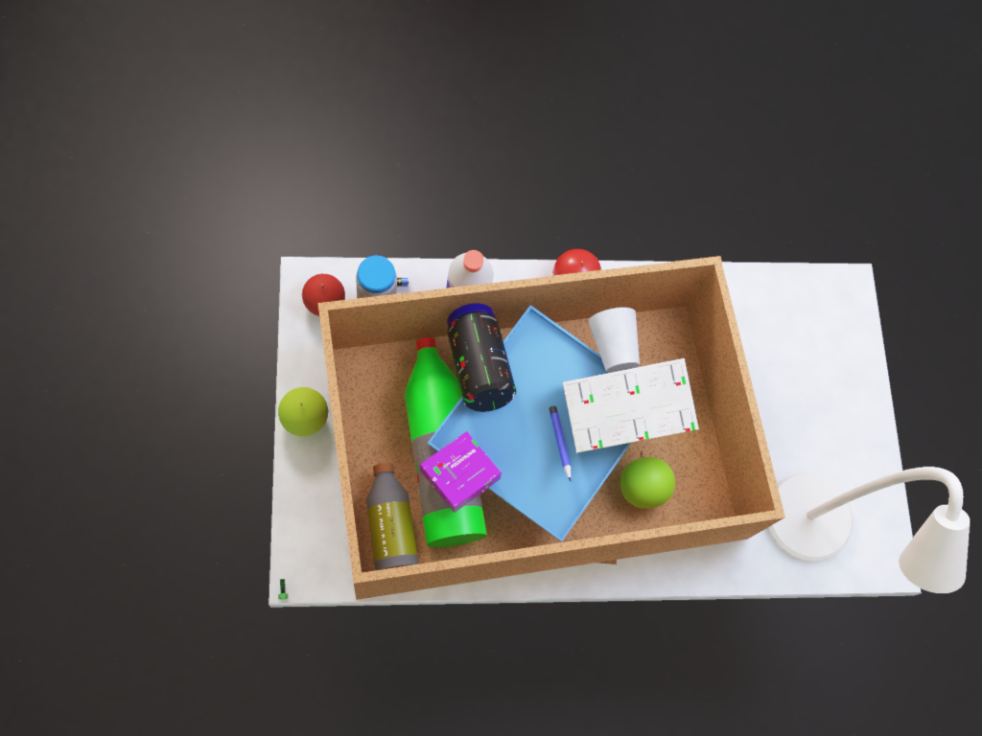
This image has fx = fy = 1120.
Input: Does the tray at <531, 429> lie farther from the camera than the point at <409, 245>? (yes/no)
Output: no
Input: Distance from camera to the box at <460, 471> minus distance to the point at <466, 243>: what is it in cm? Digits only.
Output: -98
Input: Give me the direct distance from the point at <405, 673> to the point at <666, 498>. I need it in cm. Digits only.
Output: 83
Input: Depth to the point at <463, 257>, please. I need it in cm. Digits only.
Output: 167
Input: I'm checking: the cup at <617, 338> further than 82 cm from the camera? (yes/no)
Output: yes
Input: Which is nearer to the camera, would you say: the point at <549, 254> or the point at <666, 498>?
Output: point at <666, 498>
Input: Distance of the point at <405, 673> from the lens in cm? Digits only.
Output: 224
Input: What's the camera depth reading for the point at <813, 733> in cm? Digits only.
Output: 227
